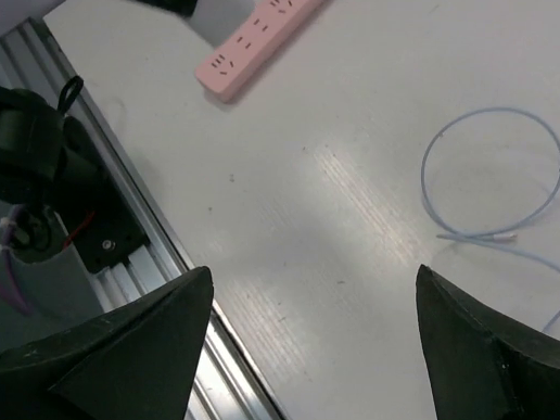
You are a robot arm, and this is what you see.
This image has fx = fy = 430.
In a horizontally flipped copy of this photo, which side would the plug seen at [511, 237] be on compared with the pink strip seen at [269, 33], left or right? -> left
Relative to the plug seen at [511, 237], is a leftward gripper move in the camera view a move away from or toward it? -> away from
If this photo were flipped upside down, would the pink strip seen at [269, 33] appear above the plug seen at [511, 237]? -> no
